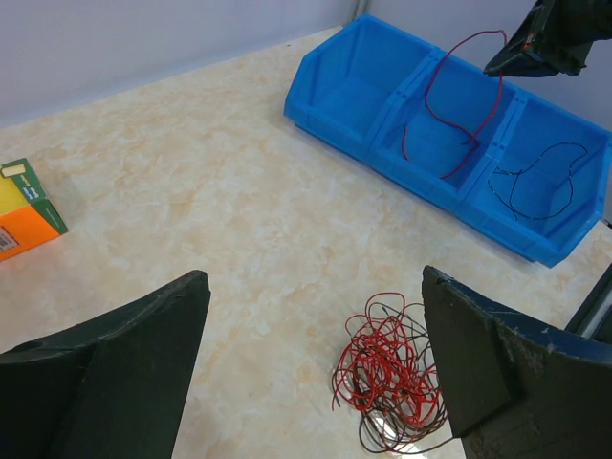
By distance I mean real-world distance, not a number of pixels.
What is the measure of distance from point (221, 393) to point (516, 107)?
1.888ft

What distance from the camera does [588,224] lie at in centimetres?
47.1

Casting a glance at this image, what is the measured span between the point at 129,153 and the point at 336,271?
0.341 meters

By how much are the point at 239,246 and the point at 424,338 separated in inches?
10.12

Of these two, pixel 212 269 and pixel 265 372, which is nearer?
pixel 265 372

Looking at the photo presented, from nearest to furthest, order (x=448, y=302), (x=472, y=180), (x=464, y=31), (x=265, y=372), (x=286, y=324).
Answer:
(x=448, y=302) → (x=265, y=372) → (x=286, y=324) → (x=472, y=180) → (x=464, y=31)

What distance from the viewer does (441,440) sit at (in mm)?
393

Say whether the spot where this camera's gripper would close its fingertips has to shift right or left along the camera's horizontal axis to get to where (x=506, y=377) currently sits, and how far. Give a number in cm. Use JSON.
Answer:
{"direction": "right", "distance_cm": 4.2}

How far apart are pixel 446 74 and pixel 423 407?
53.1 centimetres

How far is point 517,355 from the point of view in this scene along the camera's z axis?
0.254 feet

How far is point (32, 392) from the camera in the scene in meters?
0.058

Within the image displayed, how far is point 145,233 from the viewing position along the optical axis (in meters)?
0.470

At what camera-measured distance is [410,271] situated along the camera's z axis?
505mm

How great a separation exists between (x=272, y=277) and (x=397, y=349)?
0.561 ft

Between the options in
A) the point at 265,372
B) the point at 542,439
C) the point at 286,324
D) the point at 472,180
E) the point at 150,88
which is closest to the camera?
the point at 542,439

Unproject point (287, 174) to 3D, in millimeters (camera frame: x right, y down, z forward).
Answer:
(-36, -84, 565)

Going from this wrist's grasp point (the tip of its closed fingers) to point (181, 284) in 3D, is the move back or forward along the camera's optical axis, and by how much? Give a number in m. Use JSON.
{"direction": "back", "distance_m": 0.025}

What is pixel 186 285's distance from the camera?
0.126 metres

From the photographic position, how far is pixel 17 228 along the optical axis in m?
0.400

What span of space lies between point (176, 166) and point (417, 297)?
0.381 m

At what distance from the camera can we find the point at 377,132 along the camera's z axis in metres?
0.536

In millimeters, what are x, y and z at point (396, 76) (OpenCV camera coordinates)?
(159, -286, 691)

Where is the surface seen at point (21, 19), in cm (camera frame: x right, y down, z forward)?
(-36.8, -26.7, 47.1)

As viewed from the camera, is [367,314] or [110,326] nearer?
[110,326]

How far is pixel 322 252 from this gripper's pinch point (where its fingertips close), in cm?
34.9

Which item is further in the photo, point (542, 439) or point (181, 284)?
point (181, 284)

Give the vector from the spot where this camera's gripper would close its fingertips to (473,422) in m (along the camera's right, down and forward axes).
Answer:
(0.043, 0.032, -0.050)
